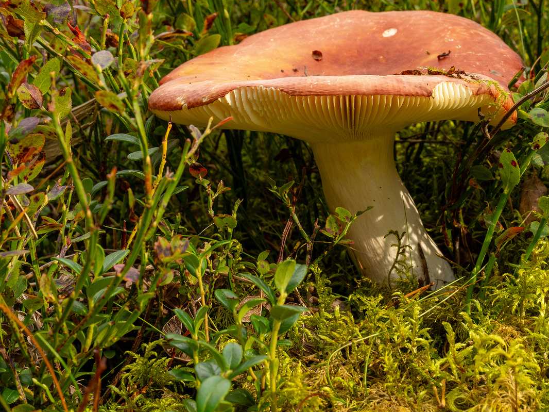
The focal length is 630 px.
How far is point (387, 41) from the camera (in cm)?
24.6
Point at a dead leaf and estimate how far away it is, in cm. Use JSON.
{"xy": [531, 197], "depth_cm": 22.5}
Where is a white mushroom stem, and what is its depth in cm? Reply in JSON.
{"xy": [389, 212], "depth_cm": 22.6}
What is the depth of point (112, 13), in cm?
18.7
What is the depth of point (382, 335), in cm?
18.6
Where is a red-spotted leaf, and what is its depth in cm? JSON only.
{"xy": [509, 169], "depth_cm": 18.0}
